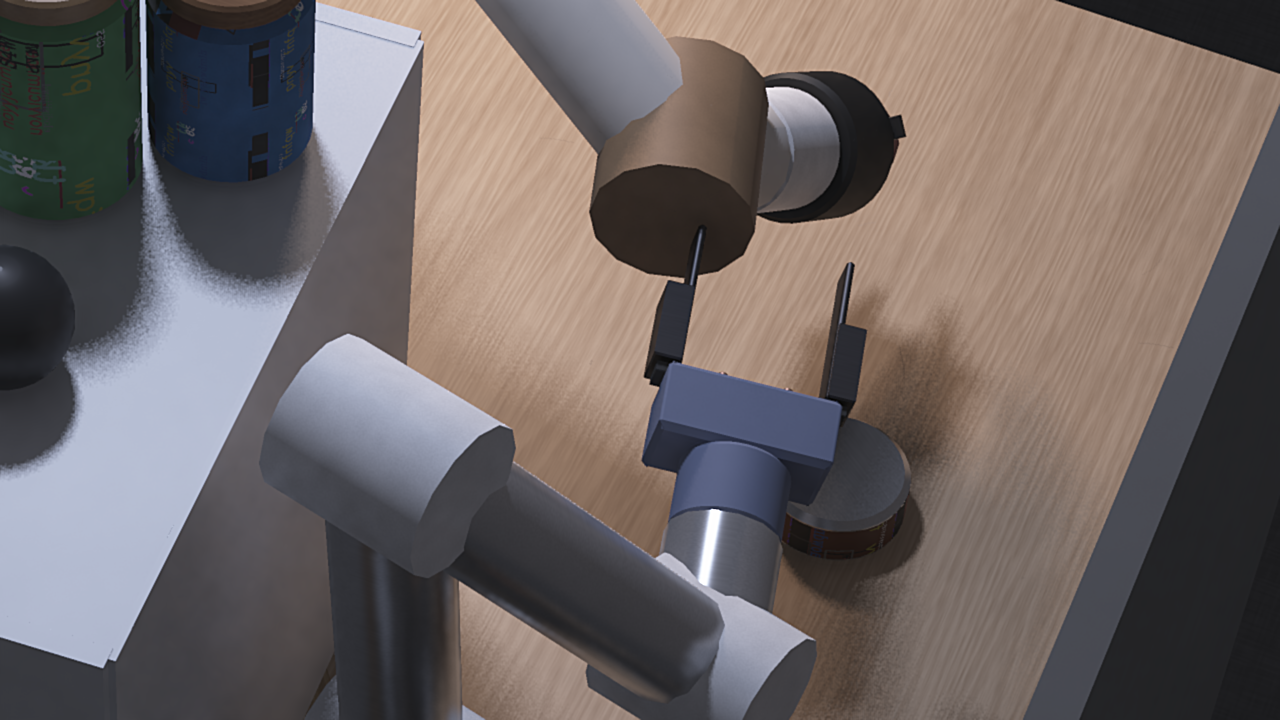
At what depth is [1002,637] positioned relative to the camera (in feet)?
7.659

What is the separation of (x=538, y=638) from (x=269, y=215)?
0.406 meters

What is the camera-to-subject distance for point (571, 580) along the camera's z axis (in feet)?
6.277

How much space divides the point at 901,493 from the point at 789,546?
7.0 cm

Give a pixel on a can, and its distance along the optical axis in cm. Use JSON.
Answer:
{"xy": [853, 498], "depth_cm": 234.6}

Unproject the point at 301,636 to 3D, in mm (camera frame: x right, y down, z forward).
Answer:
(-179, 146, 2193)

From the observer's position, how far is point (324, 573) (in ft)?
7.237

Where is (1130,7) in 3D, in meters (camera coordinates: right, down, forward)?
(0.472, -0.340, 4.006)

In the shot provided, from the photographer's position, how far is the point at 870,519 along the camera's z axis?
2.339 meters

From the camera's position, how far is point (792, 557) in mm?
2360

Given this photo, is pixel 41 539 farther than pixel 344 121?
No

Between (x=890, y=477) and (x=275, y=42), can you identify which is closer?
(x=275, y=42)

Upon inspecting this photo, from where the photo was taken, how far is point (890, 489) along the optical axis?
2353 millimetres

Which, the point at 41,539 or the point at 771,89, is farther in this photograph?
the point at 771,89

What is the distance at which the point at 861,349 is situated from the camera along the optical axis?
212.7 cm

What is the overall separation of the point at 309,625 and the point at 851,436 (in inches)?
13.99

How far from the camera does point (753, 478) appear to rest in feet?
6.760

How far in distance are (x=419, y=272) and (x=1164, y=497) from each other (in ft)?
2.886
